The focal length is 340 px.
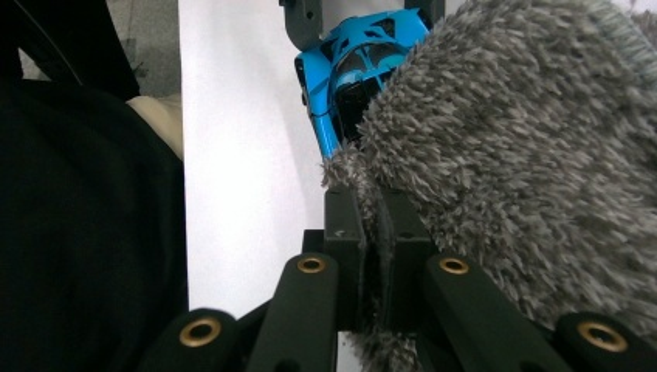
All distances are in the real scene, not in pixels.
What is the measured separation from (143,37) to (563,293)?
5.297ft

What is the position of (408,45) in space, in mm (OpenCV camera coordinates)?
(37, -65, 155)

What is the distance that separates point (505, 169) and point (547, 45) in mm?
38

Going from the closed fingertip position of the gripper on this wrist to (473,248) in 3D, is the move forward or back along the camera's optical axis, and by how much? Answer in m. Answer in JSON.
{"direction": "back", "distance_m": 0.020}

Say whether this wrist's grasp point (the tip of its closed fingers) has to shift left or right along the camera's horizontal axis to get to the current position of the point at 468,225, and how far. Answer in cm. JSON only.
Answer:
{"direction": "right", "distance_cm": 3.0}

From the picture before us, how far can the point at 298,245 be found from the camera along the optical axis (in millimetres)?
144

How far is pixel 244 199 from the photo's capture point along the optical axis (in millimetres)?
158

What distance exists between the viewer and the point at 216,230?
0.151 metres

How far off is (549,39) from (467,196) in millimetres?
52

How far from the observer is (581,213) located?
0.090 meters

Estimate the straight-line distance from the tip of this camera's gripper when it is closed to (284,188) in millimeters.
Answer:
55

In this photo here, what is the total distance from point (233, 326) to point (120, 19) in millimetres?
1776

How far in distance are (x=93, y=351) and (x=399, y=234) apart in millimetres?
218

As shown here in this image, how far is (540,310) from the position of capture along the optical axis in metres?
0.086

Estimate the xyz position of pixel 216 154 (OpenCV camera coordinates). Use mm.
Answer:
(-57, -16, 172)

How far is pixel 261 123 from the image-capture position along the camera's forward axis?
17.9 centimetres

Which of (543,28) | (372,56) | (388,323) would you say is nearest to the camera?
(388,323)

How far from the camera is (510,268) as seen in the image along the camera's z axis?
3.50 inches

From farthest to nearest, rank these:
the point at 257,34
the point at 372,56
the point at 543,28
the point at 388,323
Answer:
the point at 257,34
the point at 372,56
the point at 543,28
the point at 388,323

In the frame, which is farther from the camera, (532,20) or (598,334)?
(532,20)

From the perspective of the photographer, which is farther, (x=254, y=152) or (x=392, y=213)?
(x=254, y=152)

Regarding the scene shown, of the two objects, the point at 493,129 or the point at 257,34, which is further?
the point at 257,34

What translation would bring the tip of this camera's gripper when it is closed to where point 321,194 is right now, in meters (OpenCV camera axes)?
(-0.012, -0.003, 0.043)

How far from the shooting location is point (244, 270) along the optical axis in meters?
0.141

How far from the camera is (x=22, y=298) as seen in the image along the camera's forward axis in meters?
0.185

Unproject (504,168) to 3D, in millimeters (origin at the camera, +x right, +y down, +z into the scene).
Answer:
(51, -5, 97)

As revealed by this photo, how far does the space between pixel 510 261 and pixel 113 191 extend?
249mm
